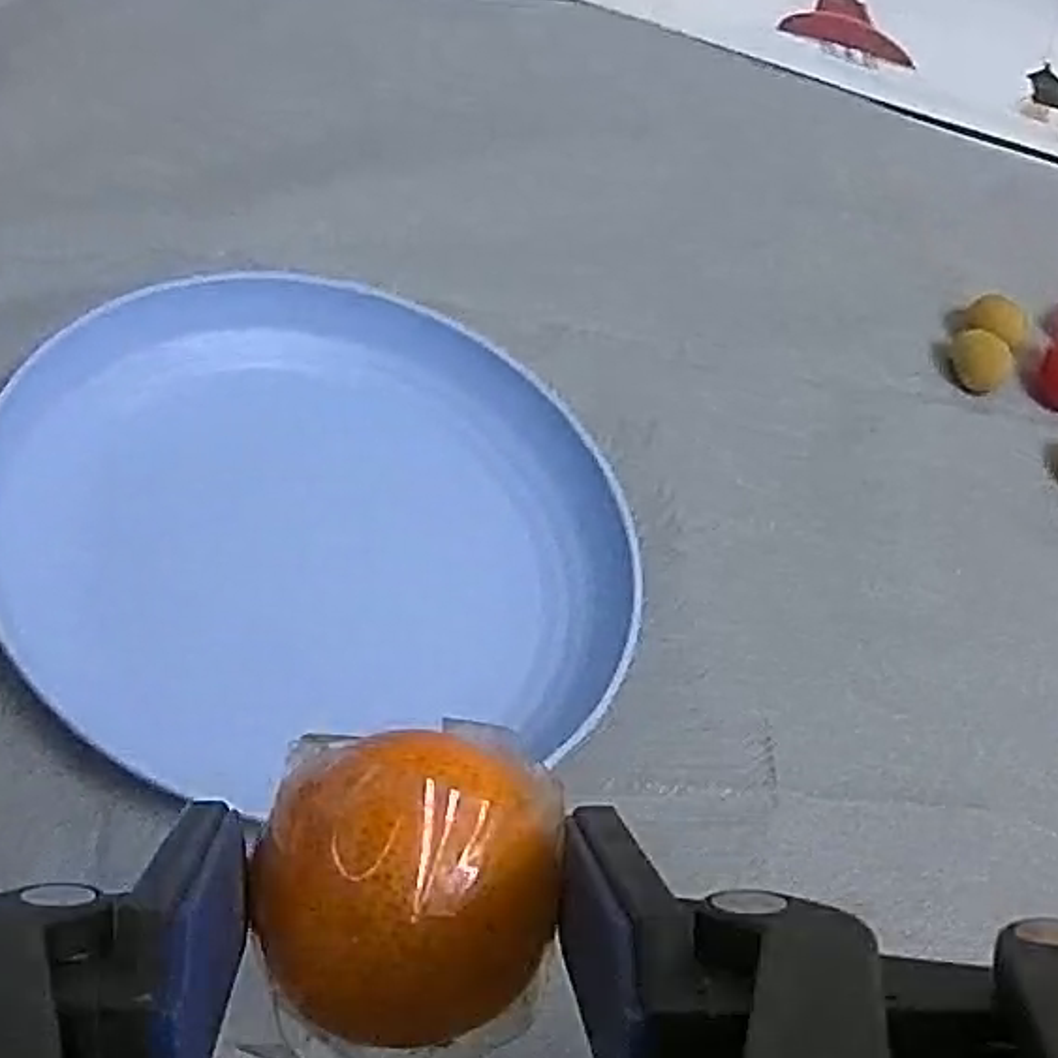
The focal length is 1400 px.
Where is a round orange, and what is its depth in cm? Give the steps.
Pixel: (412, 859)
Opposite edges: (404, 731), (404, 1047)
Apparent size = 1047 − 731 = 316 px
Physical size ≈ 3.2 cm
Distance from the camera = focal length × physical size ÷ apparent size = 1400 × 3.2 ÷ 316 = 14.2 cm
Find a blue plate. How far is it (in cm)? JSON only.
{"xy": [256, 504], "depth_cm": 42.4}
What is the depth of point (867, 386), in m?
0.536
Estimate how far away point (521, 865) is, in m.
0.132
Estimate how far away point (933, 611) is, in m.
0.469
